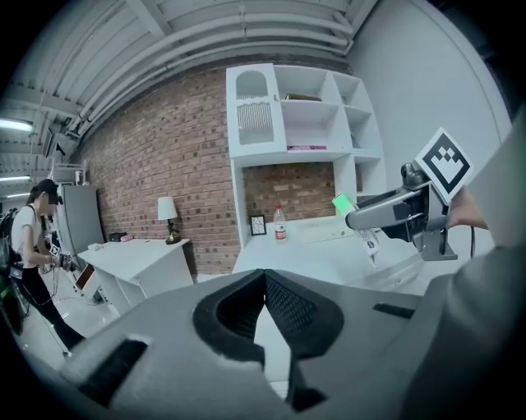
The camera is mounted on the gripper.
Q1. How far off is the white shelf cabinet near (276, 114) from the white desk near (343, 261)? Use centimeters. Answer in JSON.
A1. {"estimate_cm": 79.4}

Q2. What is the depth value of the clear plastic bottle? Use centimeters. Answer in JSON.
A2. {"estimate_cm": 67.7}

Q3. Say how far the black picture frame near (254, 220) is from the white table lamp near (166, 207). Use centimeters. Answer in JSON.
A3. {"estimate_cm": 69.1}

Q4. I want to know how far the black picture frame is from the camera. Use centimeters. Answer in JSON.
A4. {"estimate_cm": 88.5}

